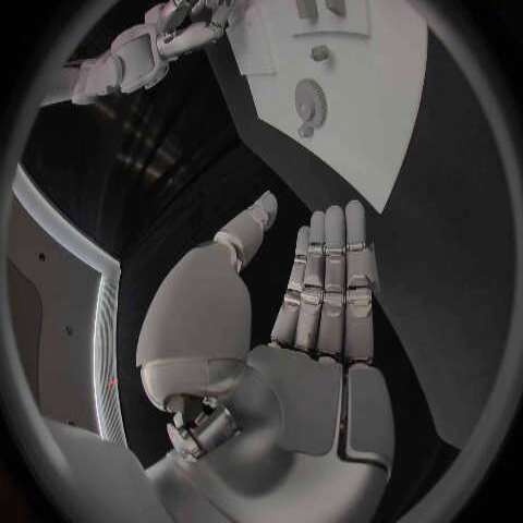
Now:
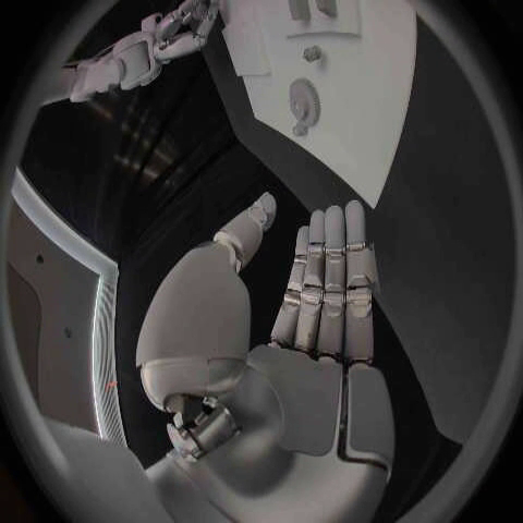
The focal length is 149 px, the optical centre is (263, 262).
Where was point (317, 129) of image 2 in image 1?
[323, 130]
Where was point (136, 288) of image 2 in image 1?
[138, 286]
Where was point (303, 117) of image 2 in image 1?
[309, 118]
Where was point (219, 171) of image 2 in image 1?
[221, 171]
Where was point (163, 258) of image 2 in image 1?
[165, 257]
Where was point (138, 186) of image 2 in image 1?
[141, 185]
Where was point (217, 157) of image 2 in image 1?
[219, 157]
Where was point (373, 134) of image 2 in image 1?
[378, 136]
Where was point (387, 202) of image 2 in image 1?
[394, 205]
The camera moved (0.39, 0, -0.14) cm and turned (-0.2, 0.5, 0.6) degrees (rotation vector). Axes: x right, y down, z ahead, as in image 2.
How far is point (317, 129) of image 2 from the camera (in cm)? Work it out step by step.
Match in image 1: (323, 130)
Lens distortion: too large to triangulate
Depth ~ 18.3 cm
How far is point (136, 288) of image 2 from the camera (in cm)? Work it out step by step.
Match in image 1: (138, 286)
Lens distortion: too large to triangulate
Depth ~ 99.5 cm
